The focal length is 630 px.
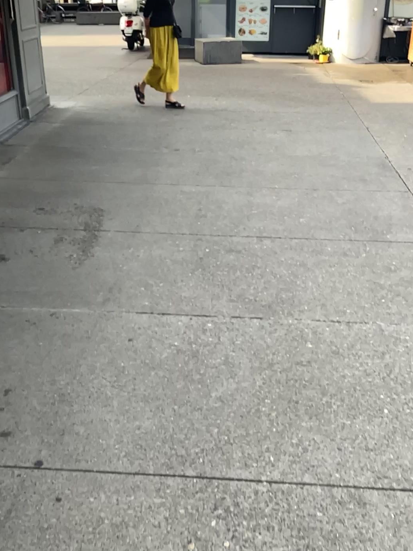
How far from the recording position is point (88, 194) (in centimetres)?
477

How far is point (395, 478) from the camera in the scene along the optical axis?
6.64 feet

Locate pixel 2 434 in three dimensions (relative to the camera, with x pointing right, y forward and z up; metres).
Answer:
(-0.72, 2.21, -0.56)

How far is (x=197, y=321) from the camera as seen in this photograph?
300 cm

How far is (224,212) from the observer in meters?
4.44

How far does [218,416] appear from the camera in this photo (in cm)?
233

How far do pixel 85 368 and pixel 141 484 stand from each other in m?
0.73

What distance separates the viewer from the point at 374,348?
2.78 metres

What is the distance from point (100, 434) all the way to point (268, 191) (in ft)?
10.0

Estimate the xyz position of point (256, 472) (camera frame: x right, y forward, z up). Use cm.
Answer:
(17, 205, -65)

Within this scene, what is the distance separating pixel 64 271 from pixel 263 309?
1.14 meters

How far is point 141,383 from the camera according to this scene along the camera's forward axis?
2513 millimetres

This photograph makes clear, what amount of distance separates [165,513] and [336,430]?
2.36ft

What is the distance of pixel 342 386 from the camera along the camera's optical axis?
2506mm

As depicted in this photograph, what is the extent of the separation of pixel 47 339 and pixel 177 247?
4.04ft

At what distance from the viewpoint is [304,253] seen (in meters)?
3.77

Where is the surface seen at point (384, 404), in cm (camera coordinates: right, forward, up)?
(68, 240, -49)
